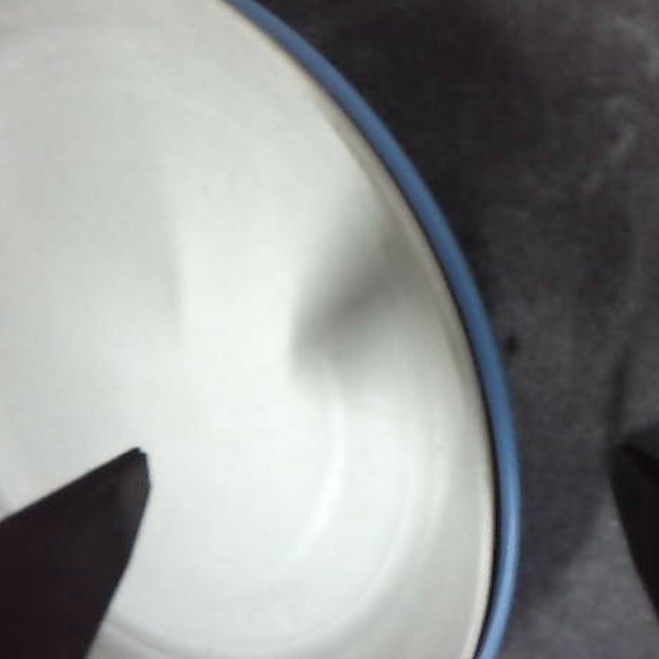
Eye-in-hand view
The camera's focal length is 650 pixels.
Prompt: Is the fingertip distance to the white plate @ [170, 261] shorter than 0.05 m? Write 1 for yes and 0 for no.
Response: 0

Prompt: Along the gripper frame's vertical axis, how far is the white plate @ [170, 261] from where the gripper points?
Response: up 0.027 m

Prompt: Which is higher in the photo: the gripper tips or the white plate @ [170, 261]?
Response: the white plate @ [170, 261]

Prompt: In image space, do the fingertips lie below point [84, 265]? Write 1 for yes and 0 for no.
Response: 1

